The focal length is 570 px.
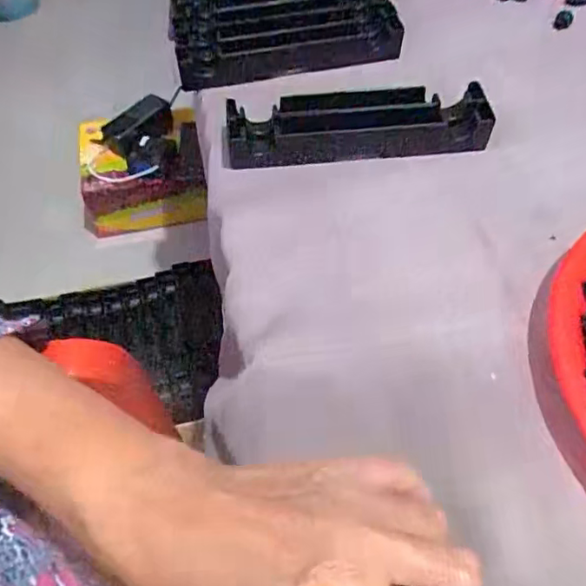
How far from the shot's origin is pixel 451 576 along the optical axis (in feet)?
0.70

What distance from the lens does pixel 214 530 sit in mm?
207

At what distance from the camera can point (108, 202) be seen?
3.529 feet

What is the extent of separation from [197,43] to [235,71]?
4.5 cm

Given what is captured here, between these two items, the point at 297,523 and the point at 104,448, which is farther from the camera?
the point at 104,448

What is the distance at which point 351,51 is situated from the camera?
1.708ft

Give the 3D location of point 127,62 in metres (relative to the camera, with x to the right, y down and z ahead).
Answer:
(-0.302, -0.419, 1.040)

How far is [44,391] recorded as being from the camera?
0.835ft

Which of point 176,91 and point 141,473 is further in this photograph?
point 176,91

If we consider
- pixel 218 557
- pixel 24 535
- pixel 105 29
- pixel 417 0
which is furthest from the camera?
pixel 105 29

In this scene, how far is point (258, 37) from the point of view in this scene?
19.80 inches

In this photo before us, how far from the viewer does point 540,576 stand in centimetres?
26.7

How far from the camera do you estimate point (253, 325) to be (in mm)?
348

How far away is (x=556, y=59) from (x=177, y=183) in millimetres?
691

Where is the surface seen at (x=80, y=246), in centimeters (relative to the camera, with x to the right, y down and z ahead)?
(-42.6, -9.2, 114.4)

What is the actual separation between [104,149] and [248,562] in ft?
3.36

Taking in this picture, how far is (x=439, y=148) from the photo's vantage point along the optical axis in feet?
1.45

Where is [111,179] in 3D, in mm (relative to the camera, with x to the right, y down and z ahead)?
(-327, -205, 1028)

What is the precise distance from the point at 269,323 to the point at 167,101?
2.822 ft

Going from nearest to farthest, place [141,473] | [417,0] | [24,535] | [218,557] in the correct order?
[218,557]
[141,473]
[24,535]
[417,0]

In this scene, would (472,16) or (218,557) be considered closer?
(218,557)

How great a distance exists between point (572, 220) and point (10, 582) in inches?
16.46

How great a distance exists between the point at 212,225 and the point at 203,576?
283mm
